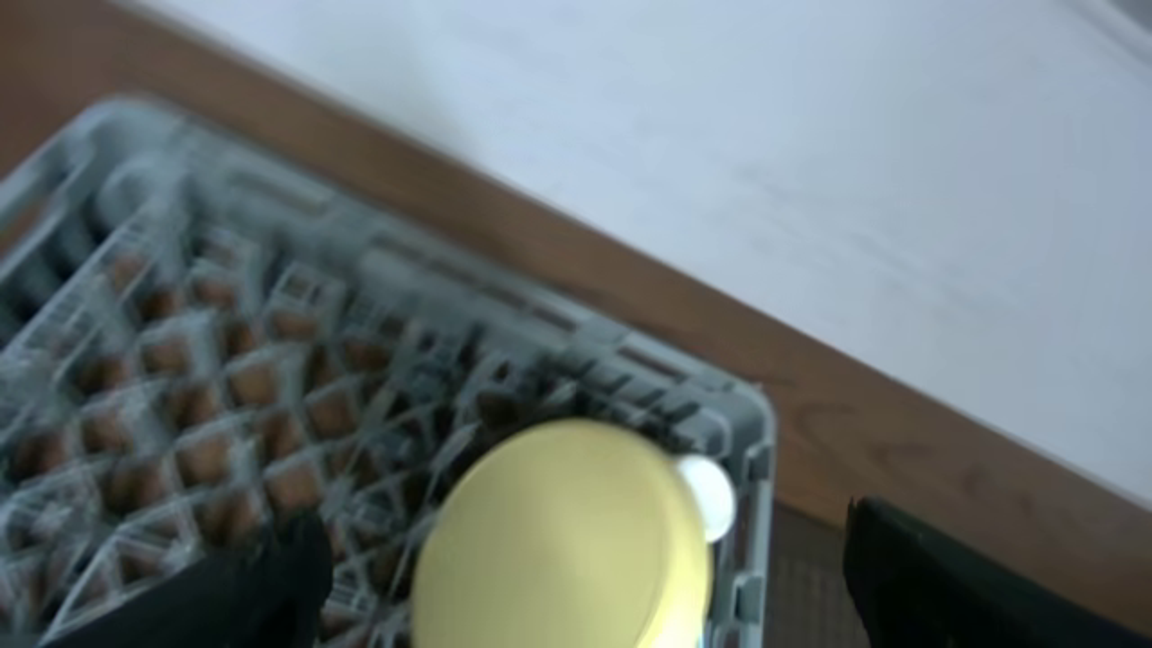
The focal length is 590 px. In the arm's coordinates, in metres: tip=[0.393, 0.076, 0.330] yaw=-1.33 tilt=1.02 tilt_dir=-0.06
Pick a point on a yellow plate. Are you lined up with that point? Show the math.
Yellow plate: at (566, 560)
Spot straight below the gripper: (345, 608)
Error right in the image ≈ 0.095 m
Error up in the image ≈ 0.022 m
Image right, in the arm's axes = (cos(yaw), sin(yaw)) = (cos(-1.33), sin(-1.33)) = (0.238, -0.971)
Image up, in the arm's axes = (-sin(yaw), cos(yaw)) = (0.971, 0.238)
Move = error right * image right + error up * image up = 0.095 * (0.238, -0.971) + 0.022 * (0.971, 0.238) = (0.044, -0.087) m
Goal = tip + move = (0.393, 0.076) + (0.044, -0.087) = (0.437, -0.011) m
Length of the move = sqrt(0.044^2 + (-0.087)^2) = 0.097 m
Lined up (within 0.02 m)? 0.097 >= 0.02, so no
